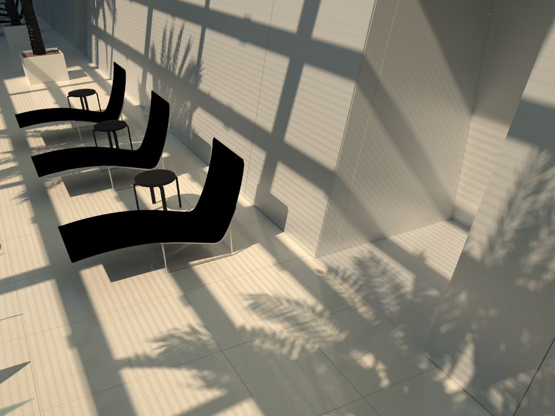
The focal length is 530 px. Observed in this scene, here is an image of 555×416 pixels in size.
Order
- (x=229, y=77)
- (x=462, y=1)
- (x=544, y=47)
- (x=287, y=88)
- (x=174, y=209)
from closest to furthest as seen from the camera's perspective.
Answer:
(x=544, y=47)
(x=462, y=1)
(x=287, y=88)
(x=174, y=209)
(x=229, y=77)

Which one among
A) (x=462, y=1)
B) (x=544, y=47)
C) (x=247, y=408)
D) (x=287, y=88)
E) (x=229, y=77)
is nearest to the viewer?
(x=544, y=47)

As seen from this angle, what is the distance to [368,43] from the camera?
219 inches

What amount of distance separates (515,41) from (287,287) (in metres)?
3.48

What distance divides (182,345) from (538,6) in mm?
4785

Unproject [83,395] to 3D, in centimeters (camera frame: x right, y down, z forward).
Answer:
(-167, 159, 431)

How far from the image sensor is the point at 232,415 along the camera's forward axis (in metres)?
4.07

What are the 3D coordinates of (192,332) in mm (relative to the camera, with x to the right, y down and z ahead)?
(-842, 1215, 5070)

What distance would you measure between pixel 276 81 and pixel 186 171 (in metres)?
2.54

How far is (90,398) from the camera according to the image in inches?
168

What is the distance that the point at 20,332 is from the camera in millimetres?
5120

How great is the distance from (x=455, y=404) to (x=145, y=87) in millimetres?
9984

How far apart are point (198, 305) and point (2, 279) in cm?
242

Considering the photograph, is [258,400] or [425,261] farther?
[425,261]

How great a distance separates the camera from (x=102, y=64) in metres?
15.7

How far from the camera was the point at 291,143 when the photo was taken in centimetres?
675

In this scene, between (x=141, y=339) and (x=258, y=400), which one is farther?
(x=141, y=339)

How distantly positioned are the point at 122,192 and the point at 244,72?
98.9 inches

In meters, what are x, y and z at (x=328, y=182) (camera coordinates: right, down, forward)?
(0.57, -0.28, 6.07)

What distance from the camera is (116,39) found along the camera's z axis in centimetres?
1411

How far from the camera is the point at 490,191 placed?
4.16 meters

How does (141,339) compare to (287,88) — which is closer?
(141,339)

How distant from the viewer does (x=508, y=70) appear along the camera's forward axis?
6.05 m
